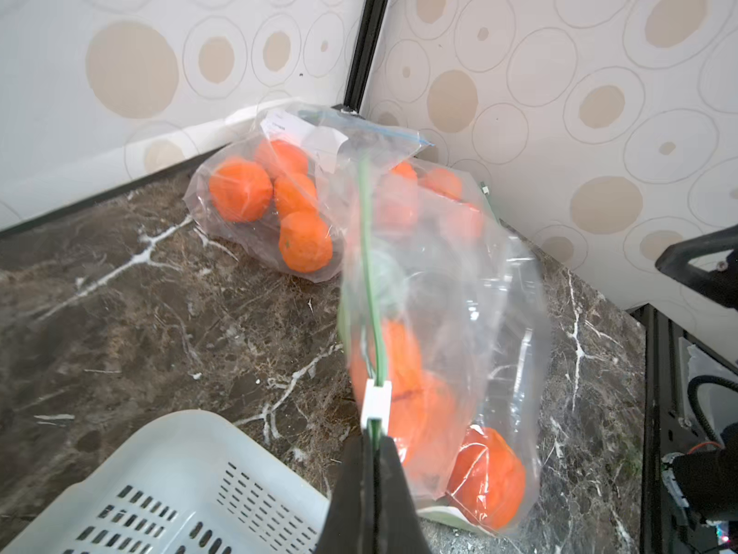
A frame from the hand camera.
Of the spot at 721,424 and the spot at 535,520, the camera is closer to the spot at 535,520.
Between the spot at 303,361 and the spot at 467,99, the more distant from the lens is the spot at 467,99.
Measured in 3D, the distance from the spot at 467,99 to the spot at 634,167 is 30.5 cm.
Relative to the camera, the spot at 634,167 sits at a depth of 50.7 cm.
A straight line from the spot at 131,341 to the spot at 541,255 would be 62.6 cm long.
